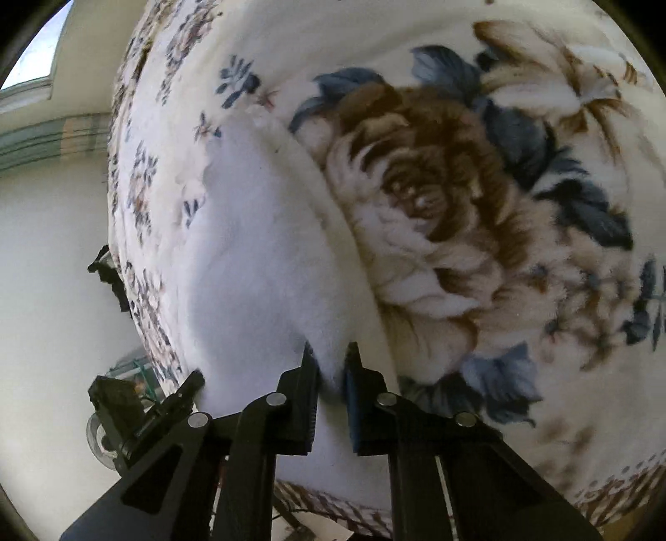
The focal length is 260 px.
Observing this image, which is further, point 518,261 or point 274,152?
point 274,152

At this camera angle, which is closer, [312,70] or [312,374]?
[312,374]

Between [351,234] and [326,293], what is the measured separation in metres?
0.044

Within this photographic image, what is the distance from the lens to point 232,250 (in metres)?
0.156

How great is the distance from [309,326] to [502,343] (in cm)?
10.6

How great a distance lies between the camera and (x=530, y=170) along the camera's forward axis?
0.289 feet

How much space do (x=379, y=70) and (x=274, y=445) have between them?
18.8 centimetres

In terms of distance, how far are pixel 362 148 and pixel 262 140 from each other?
6.5cm

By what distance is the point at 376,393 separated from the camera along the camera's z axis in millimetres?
83

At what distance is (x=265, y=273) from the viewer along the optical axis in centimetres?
13.7

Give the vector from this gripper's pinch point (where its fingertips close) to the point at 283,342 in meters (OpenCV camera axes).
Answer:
(-0.027, -0.004, 0.007)

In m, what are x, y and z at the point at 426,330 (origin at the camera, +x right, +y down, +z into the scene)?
(0.056, 0.028, 0.139)

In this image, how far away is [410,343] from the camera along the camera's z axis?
0.480 feet

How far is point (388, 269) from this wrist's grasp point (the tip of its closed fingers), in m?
0.057

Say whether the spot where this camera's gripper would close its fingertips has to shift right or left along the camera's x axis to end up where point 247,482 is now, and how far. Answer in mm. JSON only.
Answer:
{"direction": "left", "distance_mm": 20}

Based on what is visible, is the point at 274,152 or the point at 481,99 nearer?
the point at 481,99

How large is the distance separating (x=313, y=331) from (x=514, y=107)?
0.157 metres

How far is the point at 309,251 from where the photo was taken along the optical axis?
12.7 centimetres

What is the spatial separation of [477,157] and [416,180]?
3.6cm

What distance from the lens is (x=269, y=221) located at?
13.3 cm

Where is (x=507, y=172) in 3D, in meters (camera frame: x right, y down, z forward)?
(0.087, -0.054, 0.095)

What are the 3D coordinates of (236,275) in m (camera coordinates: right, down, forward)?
(-0.059, -0.004, 0.154)

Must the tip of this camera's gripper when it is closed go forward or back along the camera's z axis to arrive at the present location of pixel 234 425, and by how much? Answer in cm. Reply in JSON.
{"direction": "back", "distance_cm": 6.2}

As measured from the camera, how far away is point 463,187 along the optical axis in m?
0.110

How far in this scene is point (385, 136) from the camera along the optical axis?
12.5cm
